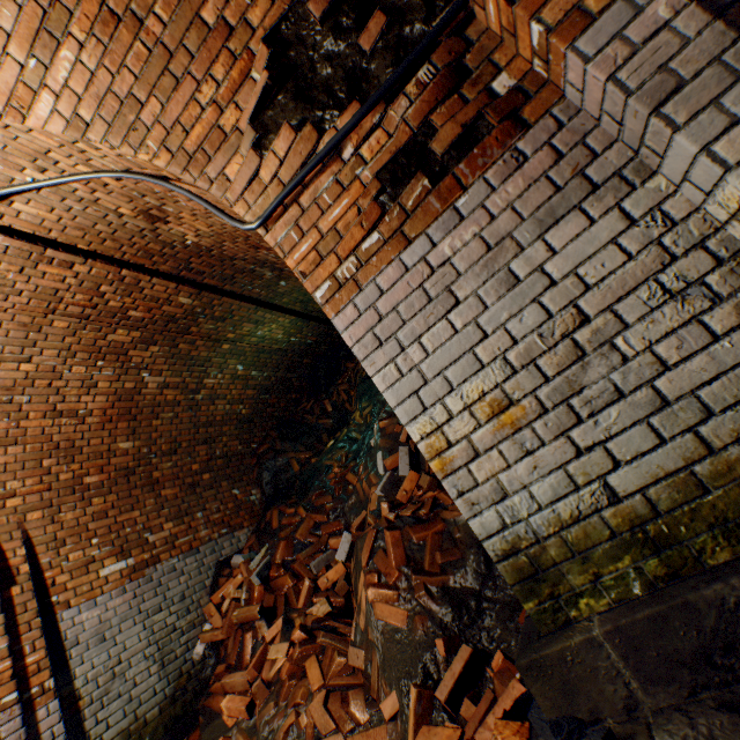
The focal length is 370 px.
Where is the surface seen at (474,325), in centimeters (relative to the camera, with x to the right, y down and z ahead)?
(44, -19, 154)

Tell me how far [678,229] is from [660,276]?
0.53 feet

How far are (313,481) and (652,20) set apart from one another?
5.17 m

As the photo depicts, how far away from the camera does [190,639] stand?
180 inches

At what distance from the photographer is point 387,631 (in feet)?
8.18

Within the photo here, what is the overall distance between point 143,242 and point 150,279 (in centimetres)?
49

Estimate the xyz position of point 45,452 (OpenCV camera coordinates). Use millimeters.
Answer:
(-3749, 956, 4277)

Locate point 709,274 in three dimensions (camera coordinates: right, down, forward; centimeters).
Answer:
(110, -31, 120)

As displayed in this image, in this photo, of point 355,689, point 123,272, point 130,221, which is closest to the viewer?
point 355,689

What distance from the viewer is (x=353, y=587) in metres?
3.45

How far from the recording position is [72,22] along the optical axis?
6.33 ft

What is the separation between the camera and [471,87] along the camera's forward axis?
5.14ft

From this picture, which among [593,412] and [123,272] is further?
[123,272]

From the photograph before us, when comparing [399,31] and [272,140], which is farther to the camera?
[272,140]

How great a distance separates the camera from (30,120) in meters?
2.14

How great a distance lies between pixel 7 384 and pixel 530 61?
527cm

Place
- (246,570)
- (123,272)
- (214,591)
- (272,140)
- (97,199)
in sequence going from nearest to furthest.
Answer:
1. (272,140)
2. (97,199)
3. (123,272)
4. (246,570)
5. (214,591)

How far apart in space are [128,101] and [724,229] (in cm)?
285

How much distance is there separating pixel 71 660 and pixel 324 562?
262 cm

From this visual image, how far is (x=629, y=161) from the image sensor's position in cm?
131

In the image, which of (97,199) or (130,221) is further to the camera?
(130,221)

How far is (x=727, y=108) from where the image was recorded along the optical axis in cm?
102

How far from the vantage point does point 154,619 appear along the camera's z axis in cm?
443
